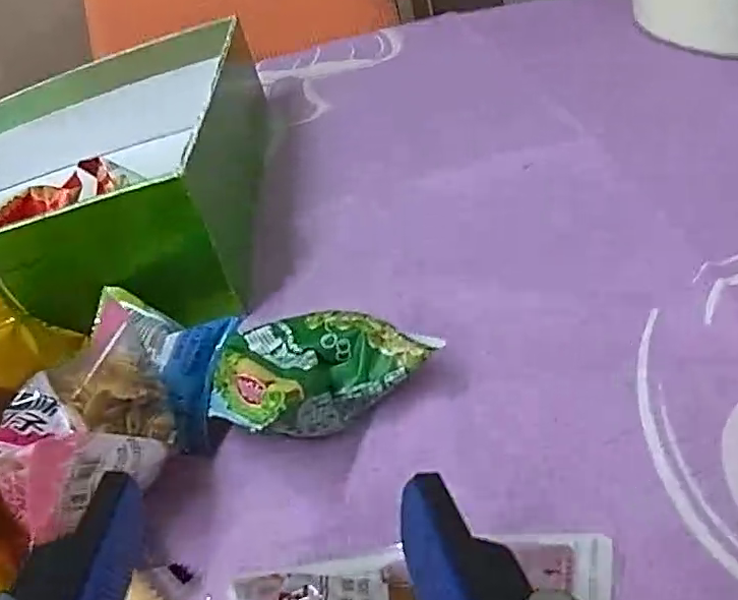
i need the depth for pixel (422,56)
42.1 centimetres.

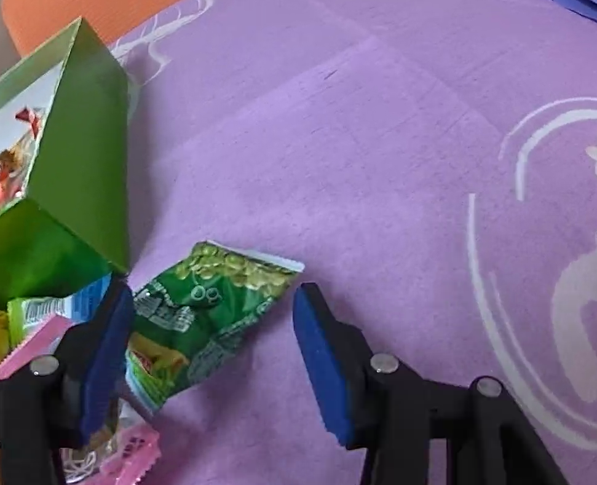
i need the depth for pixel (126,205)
19.2 centimetres.

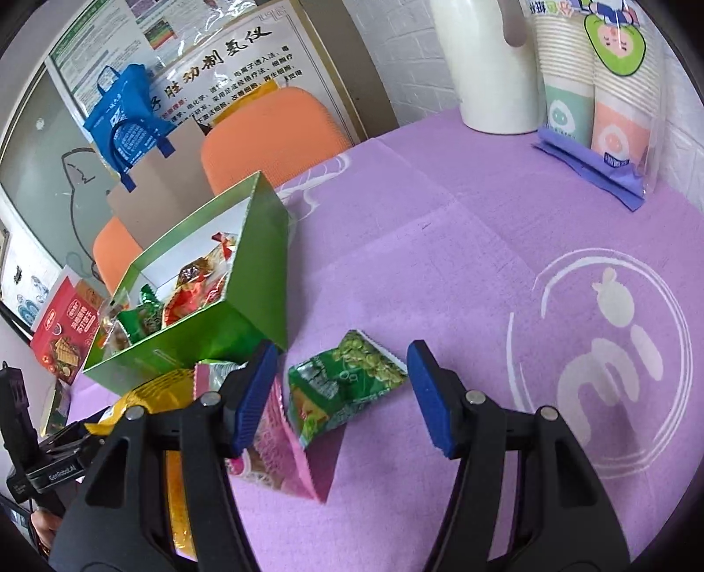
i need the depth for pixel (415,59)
49.7 centimetres.

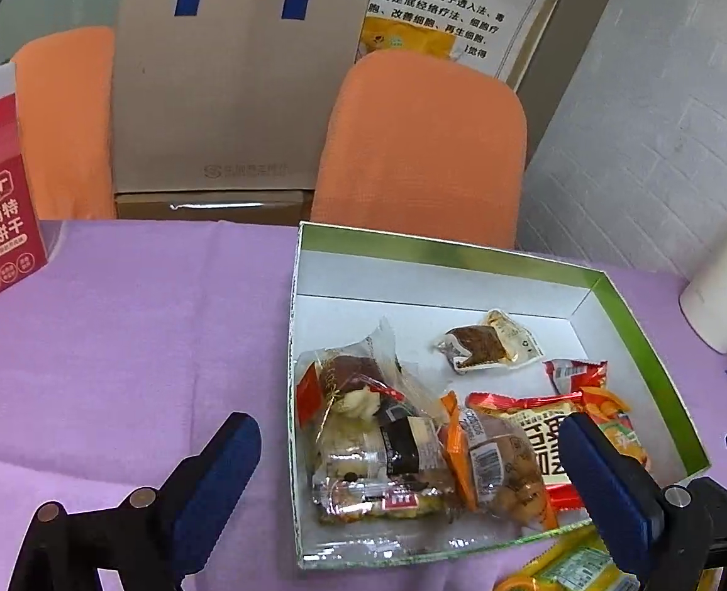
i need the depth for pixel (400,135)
57.2 centimetres.

